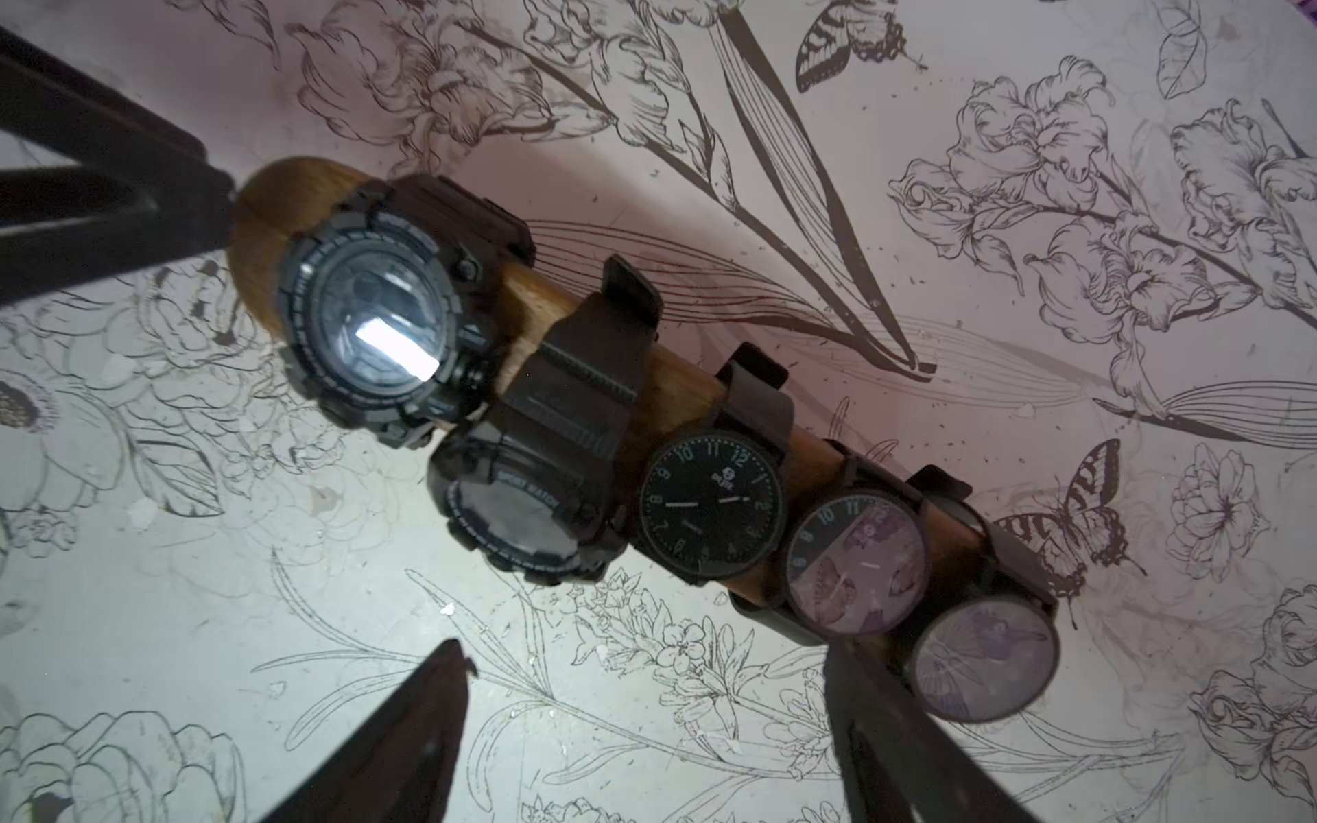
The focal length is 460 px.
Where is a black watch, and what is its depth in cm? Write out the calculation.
Pixel: (391, 276)
Opposite edges: (351, 427), (438, 177)
Apparent size = √((438 - 351)² + (427 - 177)²) = 265 px
True size ≈ 6.4 cm
Depth = focal length × true size / apparent size = 460 × 6.4 / 265 = 11.1 cm
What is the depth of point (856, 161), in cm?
22.5
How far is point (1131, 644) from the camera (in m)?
0.230
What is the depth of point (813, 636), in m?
0.133
